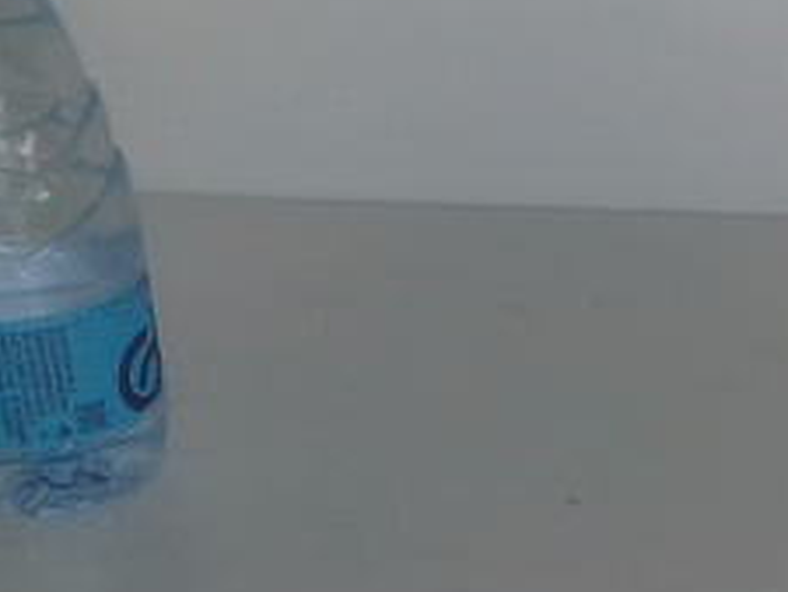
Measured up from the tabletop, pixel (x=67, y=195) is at 8.8 cm.
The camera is 22.8 cm above the tabletop.
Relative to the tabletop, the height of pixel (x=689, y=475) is 0.0 cm.
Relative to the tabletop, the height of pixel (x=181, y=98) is 4.3 cm.
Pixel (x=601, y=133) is 3.4 cm above the tabletop.
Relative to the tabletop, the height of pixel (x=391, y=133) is 3.2 cm.
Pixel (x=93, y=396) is 3.5 cm above the tabletop.
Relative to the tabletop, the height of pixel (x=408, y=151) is 2.5 cm.
